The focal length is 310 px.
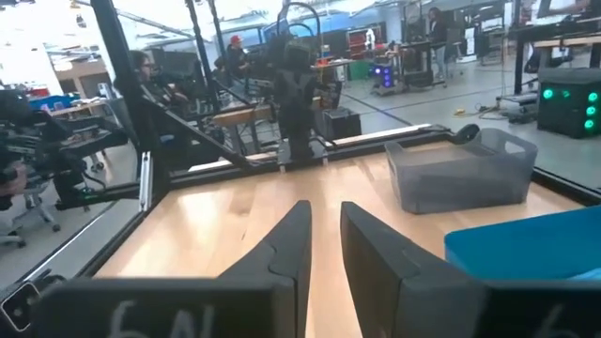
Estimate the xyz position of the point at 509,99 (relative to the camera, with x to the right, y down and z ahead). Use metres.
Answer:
(2.639, -0.858, 3.810)

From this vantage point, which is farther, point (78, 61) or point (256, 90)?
point (78, 61)

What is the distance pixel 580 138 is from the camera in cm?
272.1

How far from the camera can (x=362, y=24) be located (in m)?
4.638

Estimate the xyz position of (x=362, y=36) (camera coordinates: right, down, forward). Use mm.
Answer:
(975, -2020, 4691)

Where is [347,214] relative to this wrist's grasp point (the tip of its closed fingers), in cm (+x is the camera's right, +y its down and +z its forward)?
(0.5, -0.3, -1.1)

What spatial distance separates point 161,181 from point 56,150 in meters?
0.278

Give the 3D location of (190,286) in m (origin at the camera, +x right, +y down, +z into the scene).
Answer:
(-0.013, 0.014, 0.035)

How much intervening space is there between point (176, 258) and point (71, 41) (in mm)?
4630

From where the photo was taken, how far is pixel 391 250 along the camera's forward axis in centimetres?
7.2

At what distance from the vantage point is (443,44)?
15.495 ft

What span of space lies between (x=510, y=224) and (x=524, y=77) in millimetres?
4667

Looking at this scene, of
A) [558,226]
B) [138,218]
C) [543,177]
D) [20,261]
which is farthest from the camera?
[20,261]

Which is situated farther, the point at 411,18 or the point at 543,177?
the point at 411,18

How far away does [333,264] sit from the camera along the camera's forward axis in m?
0.389

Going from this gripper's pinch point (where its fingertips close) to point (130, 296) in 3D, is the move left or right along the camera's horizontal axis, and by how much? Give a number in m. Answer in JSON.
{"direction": "left", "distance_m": 0.029}

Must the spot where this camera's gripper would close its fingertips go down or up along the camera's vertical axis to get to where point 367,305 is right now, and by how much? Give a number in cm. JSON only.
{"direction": "down", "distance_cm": 1.8}

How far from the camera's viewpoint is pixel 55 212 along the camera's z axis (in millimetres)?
3093

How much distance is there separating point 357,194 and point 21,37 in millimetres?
4763

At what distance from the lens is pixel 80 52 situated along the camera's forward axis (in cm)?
388.7

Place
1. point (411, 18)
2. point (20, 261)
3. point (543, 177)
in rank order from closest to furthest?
point (543, 177) < point (20, 261) < point (411, 18)

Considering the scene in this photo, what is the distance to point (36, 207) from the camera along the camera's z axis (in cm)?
291.2

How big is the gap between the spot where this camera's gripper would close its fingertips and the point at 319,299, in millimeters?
260

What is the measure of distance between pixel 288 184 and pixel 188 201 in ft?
0.748

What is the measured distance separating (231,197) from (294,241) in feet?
1.982

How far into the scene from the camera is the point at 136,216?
0.649 meters
